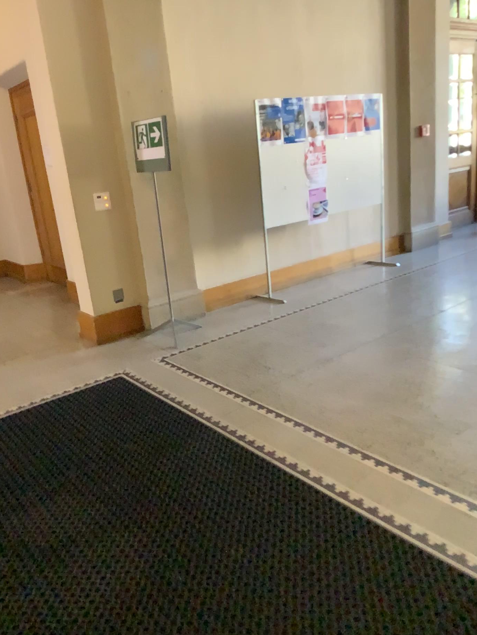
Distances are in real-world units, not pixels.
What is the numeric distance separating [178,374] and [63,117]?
2246 millimetres

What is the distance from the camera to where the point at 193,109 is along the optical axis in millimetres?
4922

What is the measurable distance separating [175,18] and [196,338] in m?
2.78

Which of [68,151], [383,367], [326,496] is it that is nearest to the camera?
[326,496]

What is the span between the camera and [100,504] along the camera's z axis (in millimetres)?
2585

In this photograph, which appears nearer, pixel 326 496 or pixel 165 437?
pixel 326 496

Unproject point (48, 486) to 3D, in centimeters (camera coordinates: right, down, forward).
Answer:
(-95, 85, 277)

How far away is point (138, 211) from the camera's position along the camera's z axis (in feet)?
15.6

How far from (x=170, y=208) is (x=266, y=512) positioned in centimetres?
321

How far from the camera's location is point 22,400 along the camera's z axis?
379cm

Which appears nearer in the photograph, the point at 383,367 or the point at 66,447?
the point at 66,447

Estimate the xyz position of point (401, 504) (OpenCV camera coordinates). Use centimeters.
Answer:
(70, 80, 238)

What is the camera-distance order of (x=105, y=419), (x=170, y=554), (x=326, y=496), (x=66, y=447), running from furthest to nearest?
(x=105, y=419), (x=66, y=447), (x=326, y=496), (x=170, y=554)

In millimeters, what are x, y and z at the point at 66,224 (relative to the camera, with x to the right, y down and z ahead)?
(-1442, -783, 4605)

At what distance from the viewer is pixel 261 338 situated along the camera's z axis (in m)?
4.54

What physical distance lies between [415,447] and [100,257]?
3.08m

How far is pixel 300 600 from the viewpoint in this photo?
1.94 metres

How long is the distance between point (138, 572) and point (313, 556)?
67 cm

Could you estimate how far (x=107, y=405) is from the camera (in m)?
3.61

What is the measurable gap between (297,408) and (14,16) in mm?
3960

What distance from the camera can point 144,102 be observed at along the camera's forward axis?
15.1 ft

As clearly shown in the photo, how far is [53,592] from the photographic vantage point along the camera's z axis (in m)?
2.08

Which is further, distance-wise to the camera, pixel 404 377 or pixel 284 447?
pixel 404 377
